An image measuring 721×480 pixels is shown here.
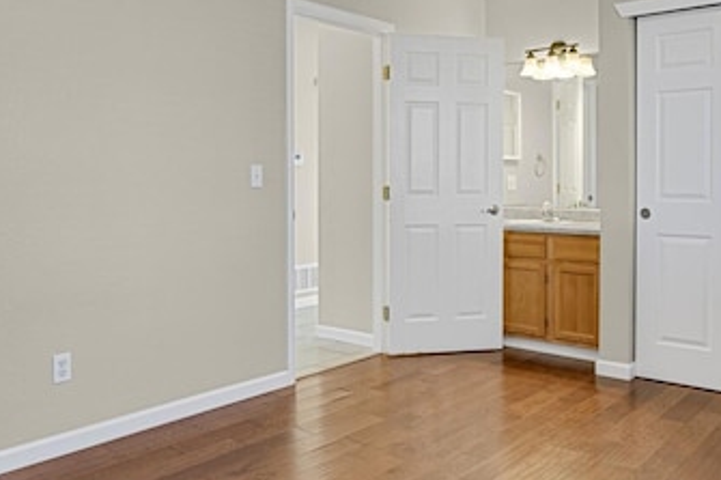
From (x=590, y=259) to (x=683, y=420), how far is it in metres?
1.20

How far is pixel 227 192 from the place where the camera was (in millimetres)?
3668

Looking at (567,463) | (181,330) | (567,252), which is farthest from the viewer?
(567,252)

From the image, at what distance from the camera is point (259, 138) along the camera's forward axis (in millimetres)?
3790

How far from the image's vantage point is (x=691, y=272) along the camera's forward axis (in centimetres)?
371

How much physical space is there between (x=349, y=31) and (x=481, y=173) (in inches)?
50.6

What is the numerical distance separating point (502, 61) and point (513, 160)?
83 cm

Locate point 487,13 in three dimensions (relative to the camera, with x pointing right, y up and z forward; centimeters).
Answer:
(100, 178, 532)

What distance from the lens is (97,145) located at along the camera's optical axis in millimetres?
3153

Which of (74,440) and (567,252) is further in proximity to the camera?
(567,252)

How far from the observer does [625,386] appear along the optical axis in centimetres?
385

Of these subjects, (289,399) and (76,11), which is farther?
(289,399)

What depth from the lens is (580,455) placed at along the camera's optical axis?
2923mm

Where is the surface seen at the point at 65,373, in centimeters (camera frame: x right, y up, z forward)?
(-123, -55, 314)

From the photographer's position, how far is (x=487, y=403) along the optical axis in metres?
3.62

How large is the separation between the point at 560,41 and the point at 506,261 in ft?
5.26

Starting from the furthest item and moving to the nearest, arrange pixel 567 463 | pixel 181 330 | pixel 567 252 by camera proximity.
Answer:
pixel 567 252 → pixel 181 330 → pixel 567 463

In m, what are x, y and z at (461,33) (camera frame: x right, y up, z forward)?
(0.77, 1.56, 5.14)

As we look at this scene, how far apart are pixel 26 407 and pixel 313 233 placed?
3863 millimetres

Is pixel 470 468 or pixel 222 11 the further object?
pixel 222 11

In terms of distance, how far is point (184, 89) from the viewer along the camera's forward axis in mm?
3441

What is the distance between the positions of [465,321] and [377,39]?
76.9 inches

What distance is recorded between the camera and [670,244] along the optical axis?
149 inches
